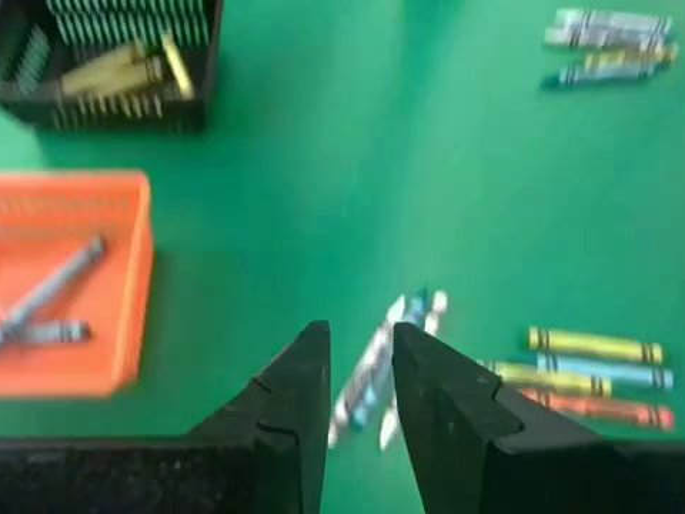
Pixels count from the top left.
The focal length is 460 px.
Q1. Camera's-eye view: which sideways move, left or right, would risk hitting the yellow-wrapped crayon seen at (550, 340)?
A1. right

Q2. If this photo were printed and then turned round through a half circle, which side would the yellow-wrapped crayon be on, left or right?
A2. left

